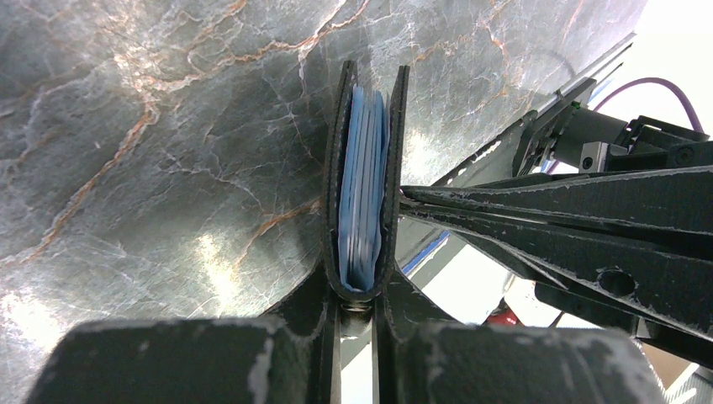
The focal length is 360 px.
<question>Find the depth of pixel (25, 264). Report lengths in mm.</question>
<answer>85</answer>
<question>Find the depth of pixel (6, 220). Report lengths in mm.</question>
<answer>78</answer>
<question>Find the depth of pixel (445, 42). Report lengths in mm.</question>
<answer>172</answer>
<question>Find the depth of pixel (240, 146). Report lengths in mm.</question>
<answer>114</answer>
